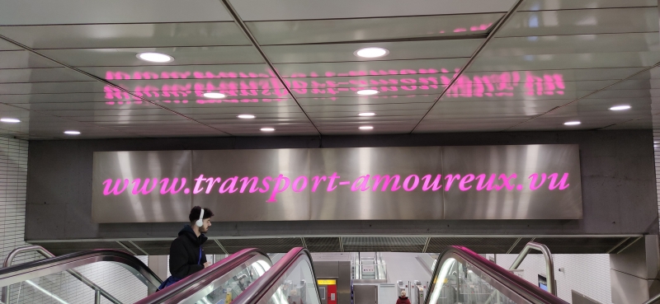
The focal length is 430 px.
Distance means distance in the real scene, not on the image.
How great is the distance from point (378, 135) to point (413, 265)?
14.4 metres

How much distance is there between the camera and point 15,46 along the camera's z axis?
2.30 m

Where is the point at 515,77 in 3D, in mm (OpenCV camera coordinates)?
(1374, -551, 3158)

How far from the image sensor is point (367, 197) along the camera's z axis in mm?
6184

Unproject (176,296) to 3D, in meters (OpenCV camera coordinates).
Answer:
(-0.78, 0.74, 2.17)

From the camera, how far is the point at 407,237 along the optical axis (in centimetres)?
646

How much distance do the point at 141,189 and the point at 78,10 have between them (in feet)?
16.2

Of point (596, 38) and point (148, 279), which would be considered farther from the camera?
point (148, 279)

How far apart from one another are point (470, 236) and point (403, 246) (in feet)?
3.63

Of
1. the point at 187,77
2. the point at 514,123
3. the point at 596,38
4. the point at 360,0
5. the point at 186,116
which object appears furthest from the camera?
the point at 514,123

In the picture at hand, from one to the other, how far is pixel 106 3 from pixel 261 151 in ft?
15.1

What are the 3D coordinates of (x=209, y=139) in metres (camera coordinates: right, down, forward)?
(-1.88, -0.19, 6.68)

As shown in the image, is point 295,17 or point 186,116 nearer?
point 295,17

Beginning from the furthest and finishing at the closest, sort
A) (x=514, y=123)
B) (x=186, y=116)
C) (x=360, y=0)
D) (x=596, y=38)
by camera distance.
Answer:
1. (x=514, y=123)
2. (x=186, y=116)
3. (x=596, y=38)
4. (x=360, y=0)

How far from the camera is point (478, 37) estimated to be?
227cm

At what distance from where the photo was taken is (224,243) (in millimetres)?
6648

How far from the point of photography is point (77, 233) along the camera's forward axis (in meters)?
6.59

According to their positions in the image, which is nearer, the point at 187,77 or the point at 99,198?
the point at 187,77

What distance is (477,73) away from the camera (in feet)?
9.89

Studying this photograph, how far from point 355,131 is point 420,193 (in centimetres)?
129

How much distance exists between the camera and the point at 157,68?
9.11 feet

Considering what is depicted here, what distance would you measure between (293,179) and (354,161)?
3.08 ft

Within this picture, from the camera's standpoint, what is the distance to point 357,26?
2.10m
